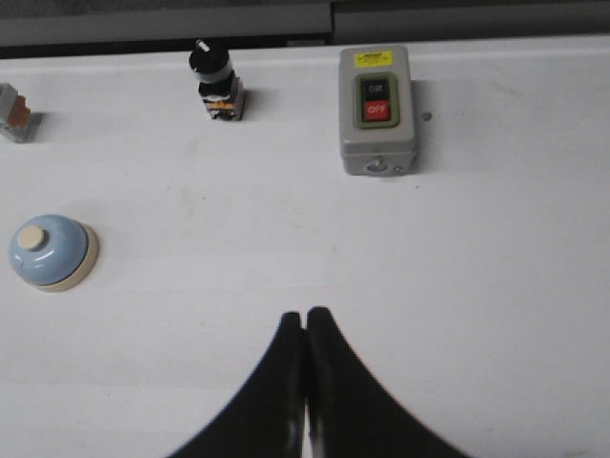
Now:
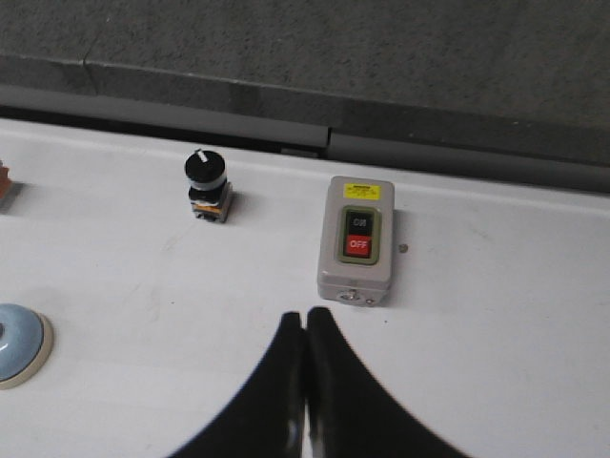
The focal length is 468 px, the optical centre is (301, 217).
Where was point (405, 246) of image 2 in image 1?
[428, 114]
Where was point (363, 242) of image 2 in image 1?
[382, 107]
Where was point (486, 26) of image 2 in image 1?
out of view
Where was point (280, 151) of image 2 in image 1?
[286, 44]
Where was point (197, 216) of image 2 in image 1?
[213, 116]
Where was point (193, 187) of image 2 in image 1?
[201, 82]
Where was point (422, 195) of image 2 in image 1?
[438, 62]
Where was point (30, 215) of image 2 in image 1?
[55, 140]
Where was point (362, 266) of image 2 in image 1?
[384, 129]
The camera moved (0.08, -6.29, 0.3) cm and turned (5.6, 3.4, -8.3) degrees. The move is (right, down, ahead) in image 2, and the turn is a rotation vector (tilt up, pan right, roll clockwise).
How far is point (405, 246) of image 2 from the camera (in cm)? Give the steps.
In image 1: (428, 114)
Lens distortion: small
Corrected for the turn = (428, 114) rotated by (-5.6, -3.4, 8.3) degrees = (407, 179)
Shift in y = 179 − 246 = -67 px
Pixels from centre = 179 − 217 = -38 px
Depth = (focal length × move down − pixels from centre × move ahead) ÷ shift = (468 × (-6.29) − (-38) × 0.3) ÷ (-67) = (-2943.72 − (-11.4)) ÷ (-67) = -2932.32 ÷ (-67) = 43.8 cm
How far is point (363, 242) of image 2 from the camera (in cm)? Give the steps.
In image 1: (382, 107)
Lens distortion: small
Corrected for the turn = (382, 107) rotated by (-5.6, -3.4, 8.3) degrees = (364, 165)
Shift in y = 165 − 242 = -77 px
Pixels from centre = 165 − 217 = -52 px
Depth = (focal length × move down − pixels from centre × move ahead) ÷ shift = (468 × (-6.29) − (-52) × 0.3) ÷ (-77) = (-2943.72 − (-15.6)) ÷ (-77) = -2928.12 ÷ (-77) = 38.0 cm
